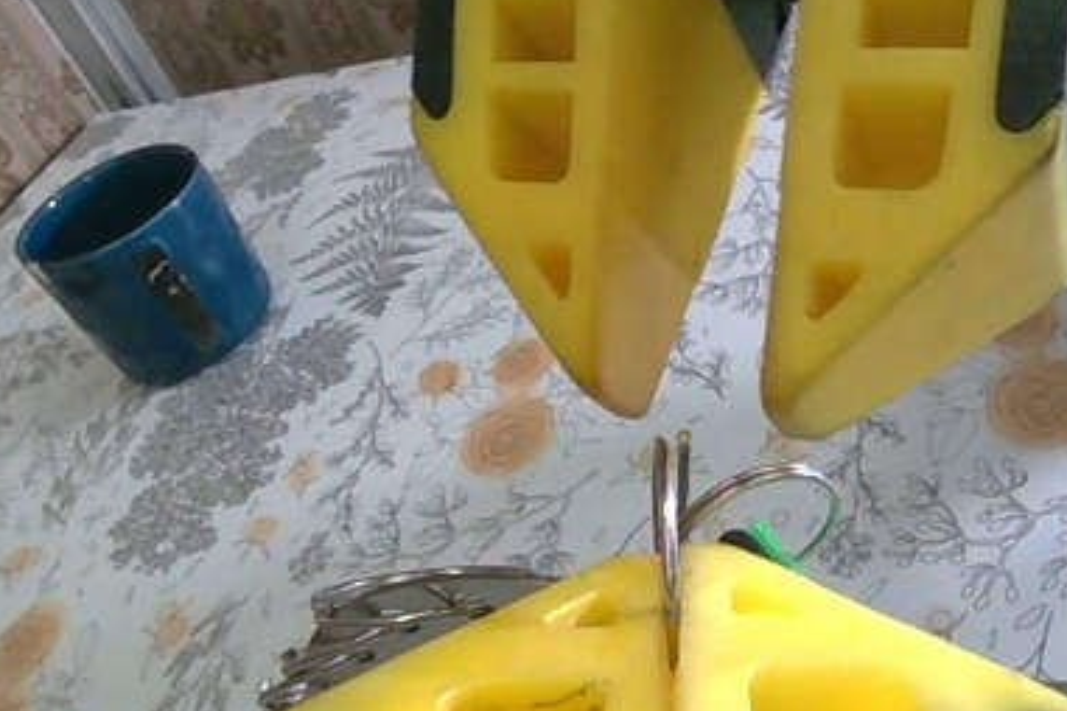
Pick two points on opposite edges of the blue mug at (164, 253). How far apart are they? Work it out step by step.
Physical span ≈ 8.3 cm
Opposite edges: (81, 326), (222, 203)
Span in pixels = sqrt((222 - 81)^2 + (326 - 203)^2) = 187 px
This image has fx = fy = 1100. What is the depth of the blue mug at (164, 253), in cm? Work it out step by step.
Depth = focal length * physical span / span in pixels = 1100 * 8.3 / 187 = 48.8 cm
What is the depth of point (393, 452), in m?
0.445
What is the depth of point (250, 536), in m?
0.430
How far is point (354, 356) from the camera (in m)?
0.502
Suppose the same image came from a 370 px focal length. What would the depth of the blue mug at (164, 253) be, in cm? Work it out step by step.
Depth = focal length * physical span / span in pixels = 370 * 8.3 / 187 = 16.4 cm
